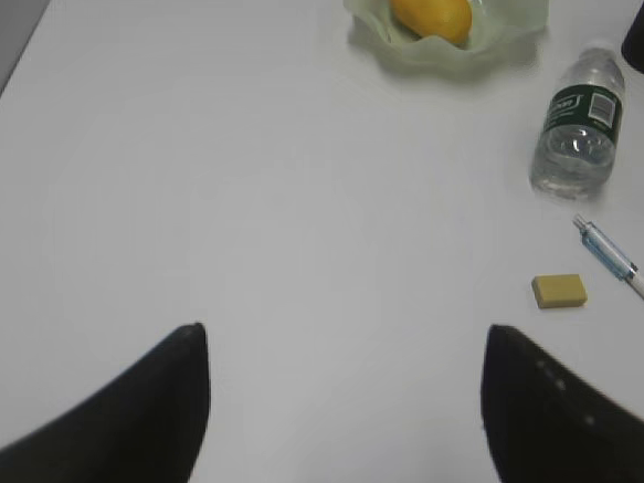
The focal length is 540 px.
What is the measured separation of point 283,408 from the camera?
1.162 ft

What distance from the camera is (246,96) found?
52.4 centimetres

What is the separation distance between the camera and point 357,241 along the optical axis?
1.394 feet

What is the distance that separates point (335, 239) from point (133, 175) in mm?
186

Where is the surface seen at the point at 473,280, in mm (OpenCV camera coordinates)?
(112, 29, 403)

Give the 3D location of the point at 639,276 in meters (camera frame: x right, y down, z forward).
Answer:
(0.228, 0.025, 0.391)

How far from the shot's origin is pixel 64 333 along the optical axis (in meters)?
0.39

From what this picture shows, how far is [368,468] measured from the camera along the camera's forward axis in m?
0.33

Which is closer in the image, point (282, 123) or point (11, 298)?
point (11, 298)

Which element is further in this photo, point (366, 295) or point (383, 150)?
point (383, 150)

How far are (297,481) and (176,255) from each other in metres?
0.19

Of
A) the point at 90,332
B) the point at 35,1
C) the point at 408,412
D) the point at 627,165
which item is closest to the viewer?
the point at 408,412

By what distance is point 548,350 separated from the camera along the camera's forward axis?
372mm

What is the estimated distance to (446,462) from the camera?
1.097 feet

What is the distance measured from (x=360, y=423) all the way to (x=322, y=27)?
42.3 centimetres

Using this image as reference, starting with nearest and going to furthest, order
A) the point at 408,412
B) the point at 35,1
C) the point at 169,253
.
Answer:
the point at 408,412 → the point at 169,253 → the point at 35,1

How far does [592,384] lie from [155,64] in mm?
483

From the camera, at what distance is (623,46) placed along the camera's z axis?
55.2cm

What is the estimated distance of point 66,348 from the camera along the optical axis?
38.0cm

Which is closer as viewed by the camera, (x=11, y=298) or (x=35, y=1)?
(x=11, y=298)

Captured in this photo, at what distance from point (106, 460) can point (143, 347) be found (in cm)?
32.2

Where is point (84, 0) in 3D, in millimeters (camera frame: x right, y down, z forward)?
(-272, -276, 623)

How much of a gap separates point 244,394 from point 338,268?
113mm
